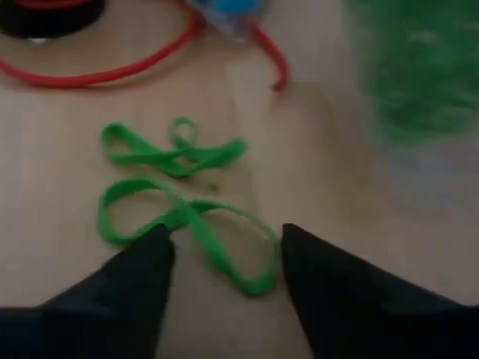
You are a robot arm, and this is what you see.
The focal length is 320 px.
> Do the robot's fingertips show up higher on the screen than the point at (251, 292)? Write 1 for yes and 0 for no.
1
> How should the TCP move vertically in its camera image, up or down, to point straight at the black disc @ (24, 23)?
up
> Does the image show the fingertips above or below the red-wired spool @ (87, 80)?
below
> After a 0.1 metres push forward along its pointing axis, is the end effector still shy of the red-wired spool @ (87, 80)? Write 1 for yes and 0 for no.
0
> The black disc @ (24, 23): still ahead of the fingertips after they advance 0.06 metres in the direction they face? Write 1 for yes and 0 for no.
1
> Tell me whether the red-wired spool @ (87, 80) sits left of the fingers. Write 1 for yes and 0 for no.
1
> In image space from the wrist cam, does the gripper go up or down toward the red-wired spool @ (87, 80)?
up
